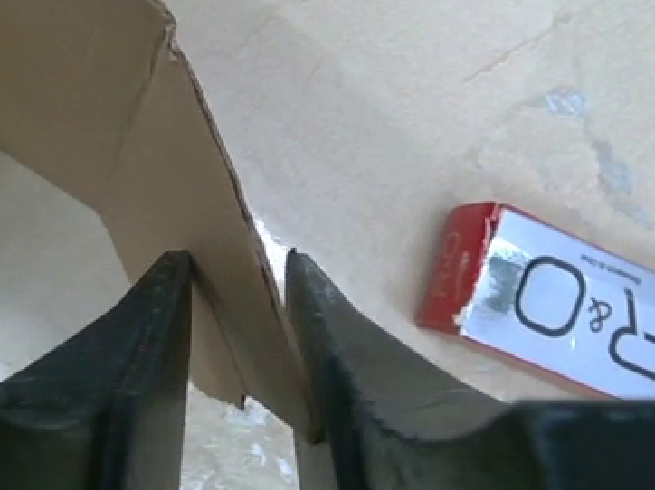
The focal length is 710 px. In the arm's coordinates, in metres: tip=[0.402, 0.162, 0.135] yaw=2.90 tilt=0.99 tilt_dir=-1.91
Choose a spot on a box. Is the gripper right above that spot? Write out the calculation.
Box: at (522, 288)
Going straight down, the gripper lands at: (237, 266)
Offset right in the picture ≈ 0.108 m
Offset up in the picture ≈ -0.008 m
Picture right, in the arm's axes = (cos(yaw), sin(yaw)) = (cos(2.90), sin(2.90)) = (-0.971, 0.239)
Picture up, in the arm's axes = (-sin(yaw), cos(yaw)) = (-0.239, -0.971)
Move = offset right · picture right + offset up · picture up = 0.108 · (-0.971, 0.239) + (-0.008) · (-0.239, -0.971) = (-0.103, 0.034) m
New position = tip + move = (0.402, 0.162) + (-0.103, 0.034) = (0.299, 0.196) m
Distance to move = √((-0.103)² + 0.034²) = 0.108 m
Lined up (within 0.02 m)? 0.108 ≥ 0.02, so no
